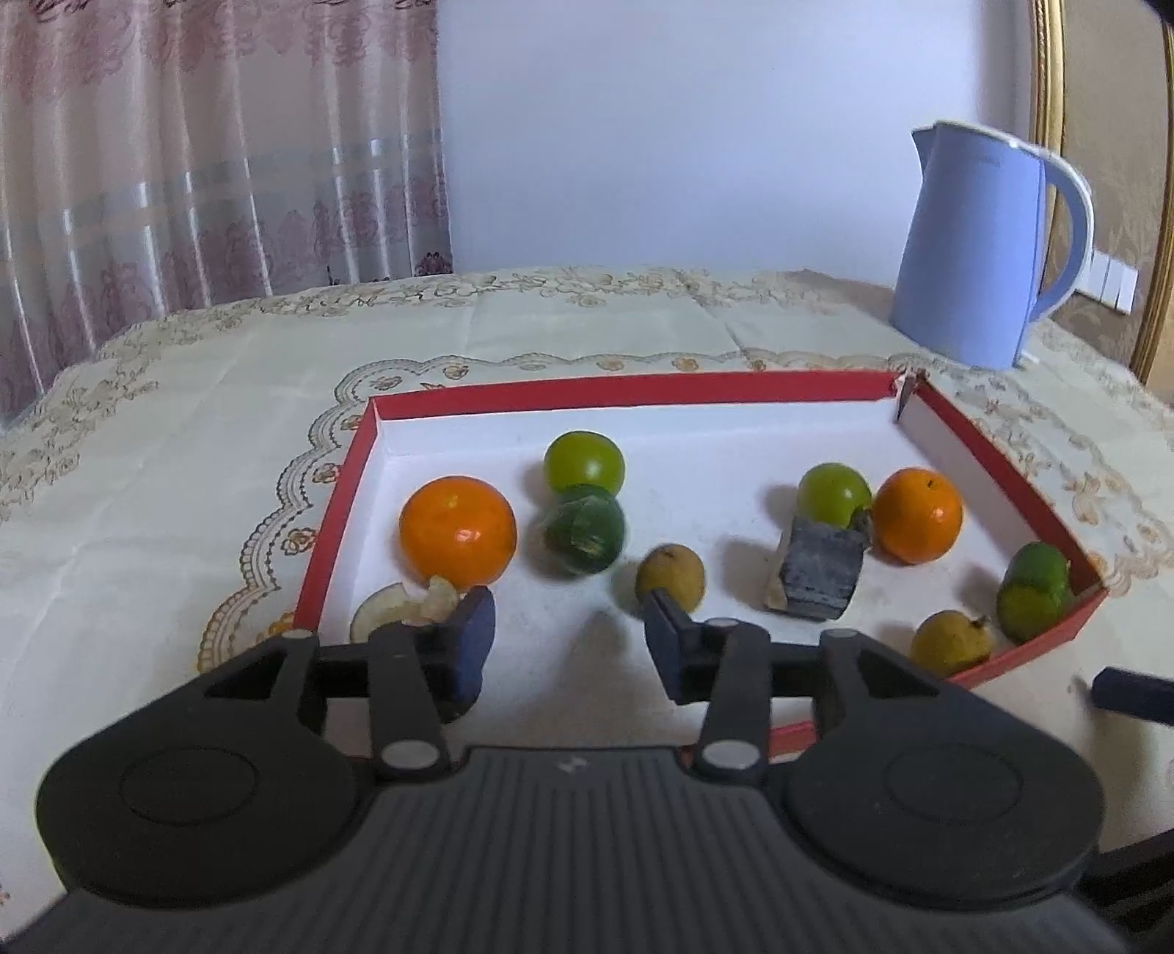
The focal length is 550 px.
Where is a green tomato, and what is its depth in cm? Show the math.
Location: (577, 459)
Endpoints: (544, 460), (623, 464)
Apparent size = √((623 − 544)² + (464 − 460)²) = 79 px
True size ≈ 3.2 cm
Depth = focal length × true size ÷ apparent size = 550 × 3.2 ÷ 79 = 22.3 cm
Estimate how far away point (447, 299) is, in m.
0.478
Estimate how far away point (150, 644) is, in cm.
16.4
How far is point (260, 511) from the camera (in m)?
0.234
